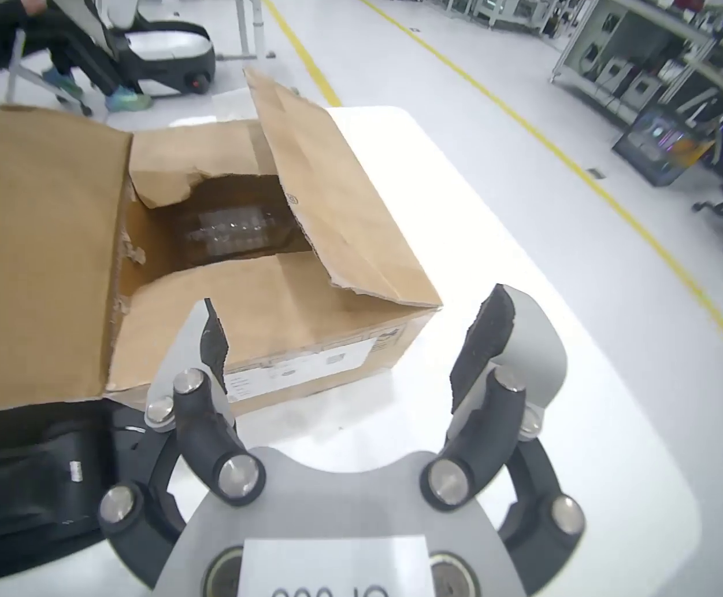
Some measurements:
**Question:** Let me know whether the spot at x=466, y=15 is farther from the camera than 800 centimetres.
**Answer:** no

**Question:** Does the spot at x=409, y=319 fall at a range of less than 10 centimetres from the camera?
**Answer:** no

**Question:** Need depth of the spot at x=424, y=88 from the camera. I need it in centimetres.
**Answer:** It's roughly 209.2 centimetres from the lens.

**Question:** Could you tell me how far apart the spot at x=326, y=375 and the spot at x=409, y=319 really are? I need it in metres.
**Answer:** 0.108 metres

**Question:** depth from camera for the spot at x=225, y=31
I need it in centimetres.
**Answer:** Somewhere near 217.1 centimetres.

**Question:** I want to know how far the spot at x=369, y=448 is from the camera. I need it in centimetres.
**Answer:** It's roughly 30.7 centimetres from the lens.

